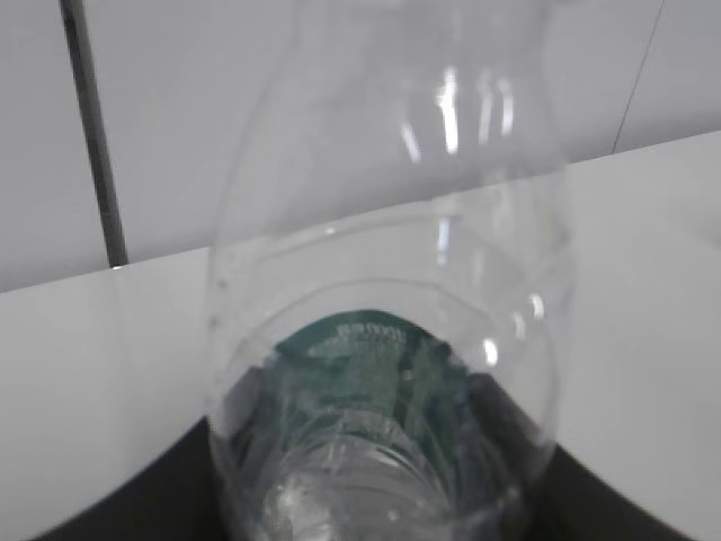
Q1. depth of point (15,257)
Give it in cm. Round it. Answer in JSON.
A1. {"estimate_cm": 27}

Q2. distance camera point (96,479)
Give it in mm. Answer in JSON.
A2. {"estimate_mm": 176}

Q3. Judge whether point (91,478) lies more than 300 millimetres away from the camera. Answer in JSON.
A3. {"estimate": false}

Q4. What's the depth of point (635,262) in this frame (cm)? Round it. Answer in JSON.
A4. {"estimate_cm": 31}

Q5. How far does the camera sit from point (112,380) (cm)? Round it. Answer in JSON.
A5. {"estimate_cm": 21}

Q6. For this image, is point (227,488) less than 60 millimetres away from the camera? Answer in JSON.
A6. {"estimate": false}

